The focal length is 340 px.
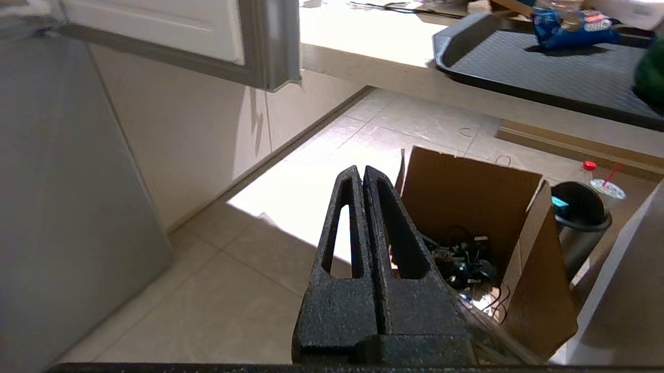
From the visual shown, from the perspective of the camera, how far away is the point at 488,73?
0.377 m

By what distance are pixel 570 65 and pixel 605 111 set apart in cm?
13.9

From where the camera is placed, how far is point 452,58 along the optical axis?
395 millimetres

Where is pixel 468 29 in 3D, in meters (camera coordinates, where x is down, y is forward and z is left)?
(-0.205, 0.441, -0.182)

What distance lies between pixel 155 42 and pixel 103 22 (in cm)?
11.0

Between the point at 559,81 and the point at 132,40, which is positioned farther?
the point at 132,40

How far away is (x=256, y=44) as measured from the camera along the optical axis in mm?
411

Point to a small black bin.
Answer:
(578,217)

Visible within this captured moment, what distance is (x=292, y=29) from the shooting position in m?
0.434

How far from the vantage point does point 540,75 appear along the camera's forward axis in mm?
375

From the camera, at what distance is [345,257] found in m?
1.230

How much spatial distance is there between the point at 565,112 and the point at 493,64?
0.366 feet

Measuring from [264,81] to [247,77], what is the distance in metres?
0.025

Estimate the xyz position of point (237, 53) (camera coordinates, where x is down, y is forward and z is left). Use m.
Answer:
(-0.167, 0.428, 0.120)

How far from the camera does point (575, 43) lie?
0.448 meters

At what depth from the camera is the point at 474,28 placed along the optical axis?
458mm
